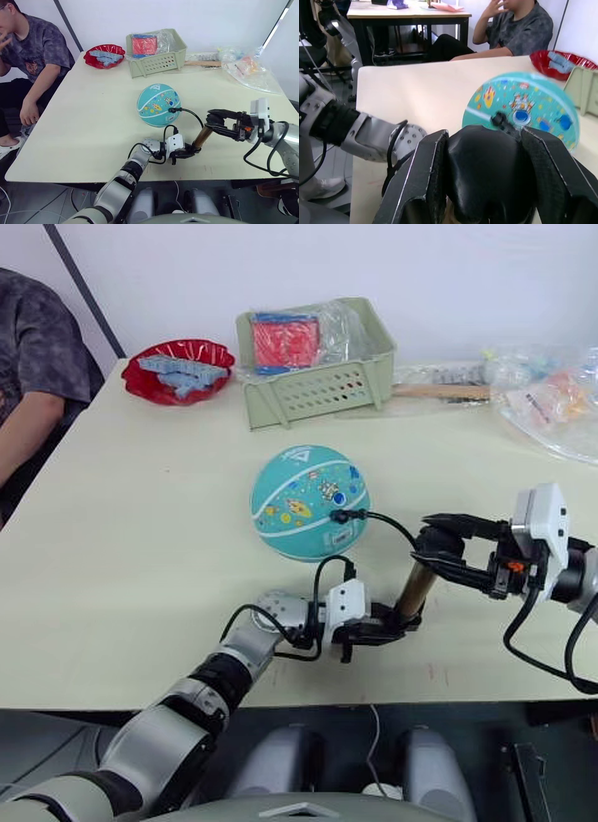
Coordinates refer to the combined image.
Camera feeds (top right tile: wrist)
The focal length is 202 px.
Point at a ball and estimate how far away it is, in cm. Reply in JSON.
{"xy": [526, 104], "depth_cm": 24.7}
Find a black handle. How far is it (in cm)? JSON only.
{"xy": [488, 175], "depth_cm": 7.2}
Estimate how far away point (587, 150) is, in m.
0.39
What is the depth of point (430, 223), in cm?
6.0
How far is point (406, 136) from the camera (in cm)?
28.7
